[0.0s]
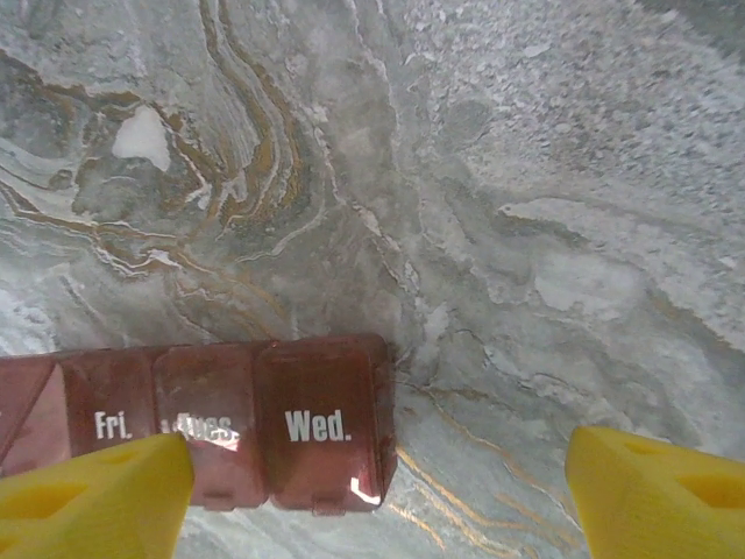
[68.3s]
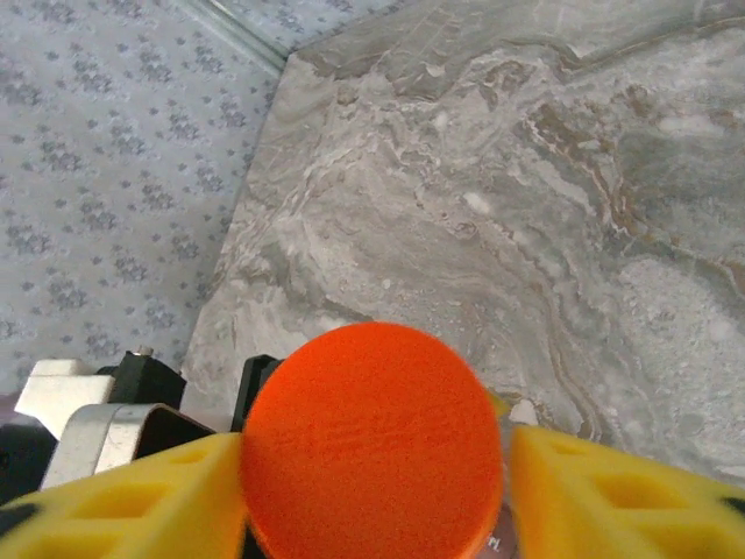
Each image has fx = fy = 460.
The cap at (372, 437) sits 0.012 m from the gripper's fingertips.
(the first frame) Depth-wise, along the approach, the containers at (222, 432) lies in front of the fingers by 0.014 m.
